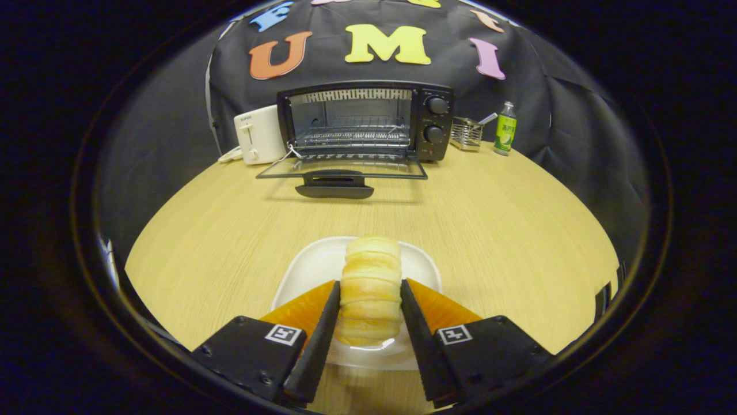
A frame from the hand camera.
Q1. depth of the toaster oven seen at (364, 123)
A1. About 48.8 cm

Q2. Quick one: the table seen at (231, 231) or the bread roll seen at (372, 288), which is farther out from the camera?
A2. The table

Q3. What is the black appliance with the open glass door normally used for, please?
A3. Toasting and baking food

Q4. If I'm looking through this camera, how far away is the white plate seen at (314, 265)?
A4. About 17.5 cm

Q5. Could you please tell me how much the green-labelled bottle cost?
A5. I can't tell its price from the photo.

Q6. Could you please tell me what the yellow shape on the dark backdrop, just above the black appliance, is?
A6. It is a yellow letter M.

